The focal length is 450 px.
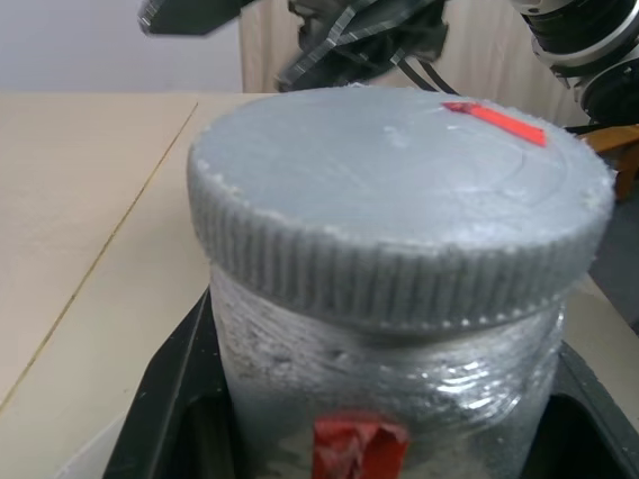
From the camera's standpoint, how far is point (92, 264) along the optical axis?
342 millimetres

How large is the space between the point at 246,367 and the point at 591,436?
4.8 centimetres

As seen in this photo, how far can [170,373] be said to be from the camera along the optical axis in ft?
0.207

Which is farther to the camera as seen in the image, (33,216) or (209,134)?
(33,216)

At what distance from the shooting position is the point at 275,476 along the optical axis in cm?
6.2

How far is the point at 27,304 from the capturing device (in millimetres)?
306

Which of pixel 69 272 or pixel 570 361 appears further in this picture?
pixel 69 272

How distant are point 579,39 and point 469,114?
26.4 centimetres

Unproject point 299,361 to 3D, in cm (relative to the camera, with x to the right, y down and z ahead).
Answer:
(-0.2, 1.5, 5.4)

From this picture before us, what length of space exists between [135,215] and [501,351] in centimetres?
39.4

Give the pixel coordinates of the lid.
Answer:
(395, 208)

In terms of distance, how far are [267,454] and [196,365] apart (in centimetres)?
1.6

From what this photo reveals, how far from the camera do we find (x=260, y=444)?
0.061 m

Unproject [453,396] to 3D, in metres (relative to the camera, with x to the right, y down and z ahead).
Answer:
(0.017, 0.020, 0.055)

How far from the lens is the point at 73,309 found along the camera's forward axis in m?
0.303

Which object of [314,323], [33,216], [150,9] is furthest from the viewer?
[33,216]

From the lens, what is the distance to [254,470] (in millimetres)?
64

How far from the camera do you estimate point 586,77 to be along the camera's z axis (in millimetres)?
290
